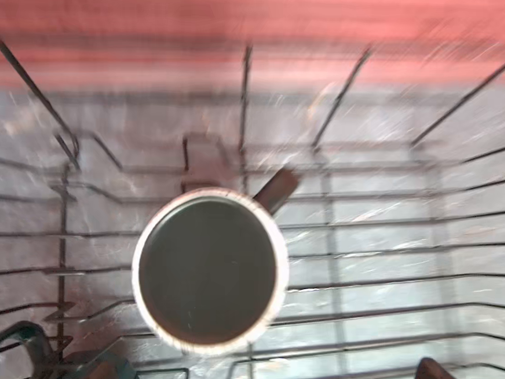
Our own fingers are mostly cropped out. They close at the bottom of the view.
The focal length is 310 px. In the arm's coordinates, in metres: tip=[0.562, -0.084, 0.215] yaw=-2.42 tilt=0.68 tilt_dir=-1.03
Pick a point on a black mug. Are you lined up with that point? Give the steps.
Black mug: at (209, 265)
Spot straight below the gripper: (247, 331)
Offset right in the picture ≈ -0.021 m
Offset up in the picture ≈ 0.033 m
Picture right, in the arm's axes = (cos(yaw), sin(yaw)) = (cos(-2.42), sin(-2.42)) = (-0.751, -0.661)
Picture up, in the arm's axes = (-sin(yaw), cos(yaw)) = (0.661, -0.751)
Move = offset right × picture right + offset up × picture up = -0.021 × (-0.751, -0.661) + 0.033 × (0.661, -0.751) = (0.038, -0.011) m
New position = tip + move = (0.562, -0.084) + (0.038, -0.011) = (0.600, -0.095) m
Distance to move = √(0.038² + (-0.011)²) = 0.040 m
Lined up (within 0.02 m)? 0.040 ≥ 0.02, so no
